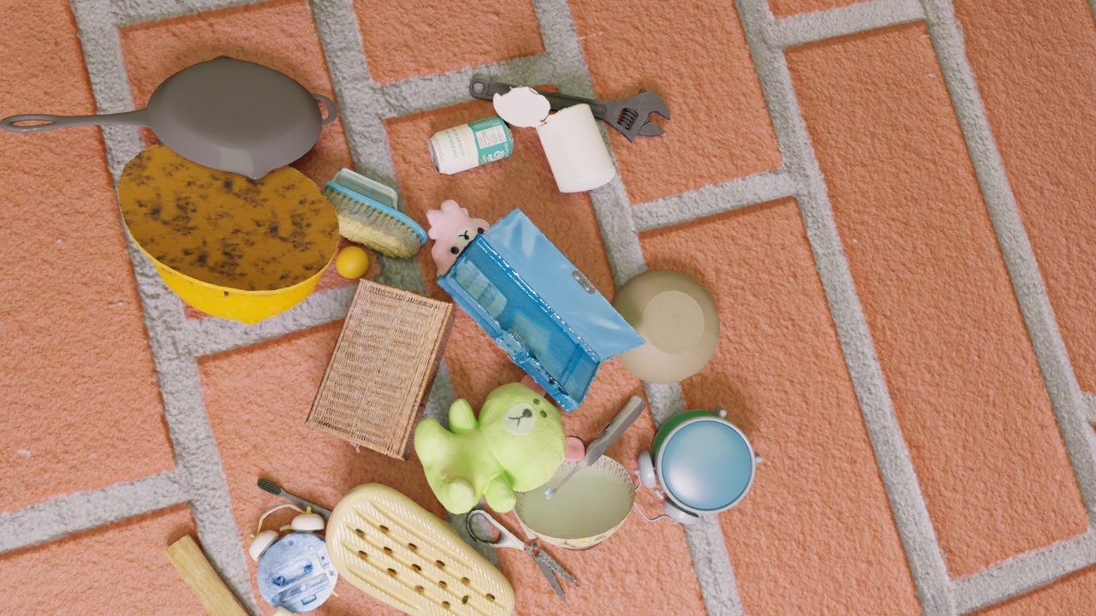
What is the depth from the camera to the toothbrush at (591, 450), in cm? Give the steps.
Edges: (642, 397), (548, 498)
True size across the line of sight ≈ 16.9 cm
Apparent size = sqrt((642 - 548)^2 + (498 - 397)^2) = 138 px
Focal length ≈ 790 px
Distance from the camera = focal length * true size / apparent size = 790 * 16.9 / 138 = 96.7 cm
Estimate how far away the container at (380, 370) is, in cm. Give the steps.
Edges: (406, 290), (355, 445)
True size across the line of sight ≈ 19.1 cm
Apparent size = sqrt((406 - 355)^2 + (445 - 290)^2) = 163 px
Distance from the camera = focal length * true size / apparent size = 790 * 19.1 / 163 = 92.6 cm
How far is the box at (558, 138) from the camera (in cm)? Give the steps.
Edges: (517, 87), (599, 187)
True size across the line of sight ≈ 16.3 cm
Apparent size = sqrt((599 - 517)^2 + (187 - 87)^2) = 129 px
Distance from the camera = focal length * true size / apparent size = 790 * 16.3 / 129 = 99.8 cm
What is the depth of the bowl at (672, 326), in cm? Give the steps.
Edges: (666, 269), (666, 383)
True size across the line of sight ≈ 14.7 cm
Apparent size = 383 - 269 = 114 px
Distance from the camera = focal length * true size / apparent size = 790 * 14.7 / 114 = 101.9 cm
